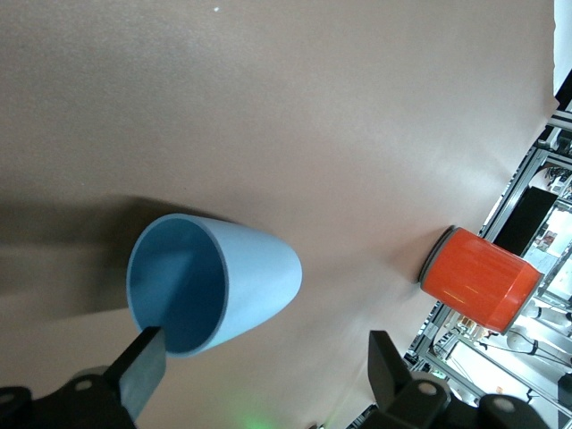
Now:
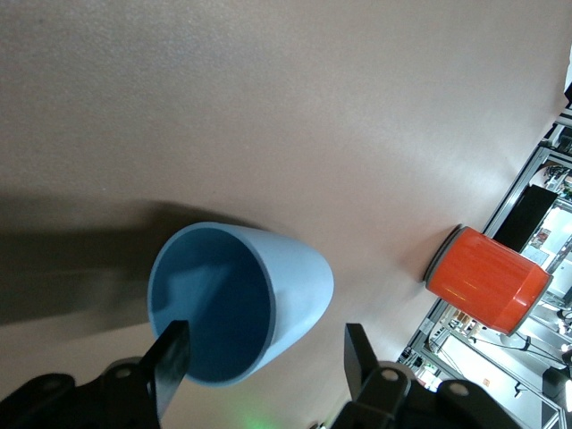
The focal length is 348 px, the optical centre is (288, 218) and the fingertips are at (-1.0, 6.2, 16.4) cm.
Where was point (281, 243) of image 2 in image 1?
[246, 235]
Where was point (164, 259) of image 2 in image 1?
[140, 247]
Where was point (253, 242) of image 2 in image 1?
[215, 233]
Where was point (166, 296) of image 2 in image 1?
[142, 281]
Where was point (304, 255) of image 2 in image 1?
[268, 247]
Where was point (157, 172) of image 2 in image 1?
[130, 170]
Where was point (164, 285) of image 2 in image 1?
[139, 271]
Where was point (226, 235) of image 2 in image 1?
[193, 226]
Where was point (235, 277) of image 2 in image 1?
[201, 263]
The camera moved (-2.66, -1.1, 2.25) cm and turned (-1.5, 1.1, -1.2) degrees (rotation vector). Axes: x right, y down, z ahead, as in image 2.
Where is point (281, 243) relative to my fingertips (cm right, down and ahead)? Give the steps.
Same point in image 1: (246, 235)
Lens distortion: small
Corrected for the turn = (246, 235) rotated by (1.5, -1.1, 1.2) degrees = (239, 225)
Parallax in x = 239 - 281 = -42 px
Pixels from centre = 239 - 288 = -49 px
Depth = (focal length * move right - pixels from centre * move ahead) / parallax = (348 * (-2.66) - (-49) * 2.25) / (-42) = (-925.68 - (-110.25)) / (-42) = -815.43 / (-42) = 19.4 cm
Right of the camera = (x - centre x) * depth / focal length = (281 - 288) * 19.4 / 348 = -0.4 cm
Down from the camera = (y - centre y) * depth / focal length = (243 - 218) * 19.4 / 348 = 1.4 cm
From the fingertips = (right, down, depth) - fingertips = (-0.4, 1.4, 19.4) - (-1.0, 6.2, 16.4) = (0.6, -4.8, 3.0) cm
Between the fingers? no
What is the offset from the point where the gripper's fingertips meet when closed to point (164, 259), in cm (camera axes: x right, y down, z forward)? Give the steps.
Same point in image 1: (140, 247)
Lens distortion: small
Corrected for the turn = (140, 247) rotated by (1.5, -1.1, 1.2) degrees = (132, 235)
Parallax in x = 132 - 164 = -32 px
Pixels from centre = 132 - 288 = -156 px
Depth = (focal length * move right - pixels from centre * move ahead) / parallax = (348 * (-2.66) - (-156) * 2.25) / (-32) = (-925.68 - (-351)) / (-32) = -574.68 / (-32) = 18.0 cm
Right of the camera = (x - centre x) * depth / focal length = (164 - 288) * 18.0 / 348 = -6.4 cm
Down from the camera = (y - centre y) * depth / focal length = (259 - 218) * 18.0 / 348 = 2.1 cm
From the fingertips = (right, down, depth) - fingertips = (-6.4, 2.1, 18.0) - (-1.0, 6.2, 16.4) = (-5.4, -4.1, 1.6) cm
Between the fingers? no
